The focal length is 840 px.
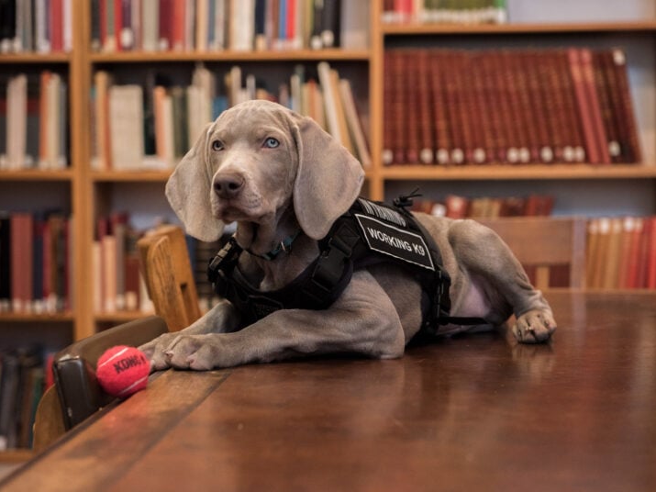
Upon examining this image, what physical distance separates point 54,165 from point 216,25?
817 mm

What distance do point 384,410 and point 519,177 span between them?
2.27 m

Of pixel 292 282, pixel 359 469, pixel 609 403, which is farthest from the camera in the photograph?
pixel 292 282

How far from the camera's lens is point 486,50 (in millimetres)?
3296

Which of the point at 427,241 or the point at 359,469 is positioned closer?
the point at 359,469

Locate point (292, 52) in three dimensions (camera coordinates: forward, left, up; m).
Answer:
(3.09, 0.13, 0.71)

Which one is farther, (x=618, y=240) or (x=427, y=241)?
(x=618, y=240)

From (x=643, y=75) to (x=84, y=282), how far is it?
2338mm

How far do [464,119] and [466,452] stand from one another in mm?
2428

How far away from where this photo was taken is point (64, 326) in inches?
139

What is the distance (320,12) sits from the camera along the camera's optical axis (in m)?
3.10

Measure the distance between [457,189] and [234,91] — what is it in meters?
0.98

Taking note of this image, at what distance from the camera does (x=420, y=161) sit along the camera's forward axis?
3081 millimetres

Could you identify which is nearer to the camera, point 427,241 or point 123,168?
point 427,241

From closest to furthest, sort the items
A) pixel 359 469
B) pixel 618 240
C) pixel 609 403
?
pixel 359 469, pixel 609 403, pixel 618 240

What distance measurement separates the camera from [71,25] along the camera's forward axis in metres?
3.14

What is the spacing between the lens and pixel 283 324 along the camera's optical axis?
1266 mm

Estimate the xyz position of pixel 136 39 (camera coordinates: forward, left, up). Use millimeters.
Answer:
(3174, 727, 784)

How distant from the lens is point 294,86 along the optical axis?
3.14m

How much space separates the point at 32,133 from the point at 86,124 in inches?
8.5

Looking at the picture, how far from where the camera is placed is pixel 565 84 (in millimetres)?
3057

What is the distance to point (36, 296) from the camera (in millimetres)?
3254

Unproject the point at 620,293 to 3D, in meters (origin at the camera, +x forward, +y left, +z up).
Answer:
(2.18, -0.77, -0.12)
